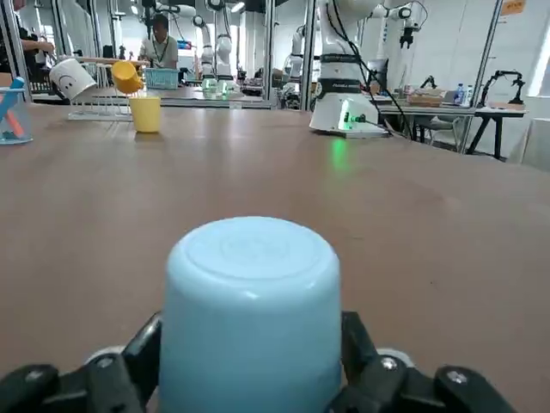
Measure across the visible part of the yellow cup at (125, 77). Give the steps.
True span ~ 7.2 cm
Opposite edges: (115, 83), (136, 71)
Span in pixels = sqrt((136 - 115)**2 + (83 - 71)**2) = 24 px
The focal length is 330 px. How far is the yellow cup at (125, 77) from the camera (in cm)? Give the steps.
Distance from the camera = focal length * true span / span in pixels = 330 * 7.2 / 24 = 99.0 cm
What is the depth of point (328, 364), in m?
0.109
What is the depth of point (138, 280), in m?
0.236
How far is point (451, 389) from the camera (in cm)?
8.8
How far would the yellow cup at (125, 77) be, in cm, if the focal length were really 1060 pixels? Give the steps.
Distance from the camera = focal length * true span / span in pixels = 1060 * 7.2 / 24 = 318.0 cm
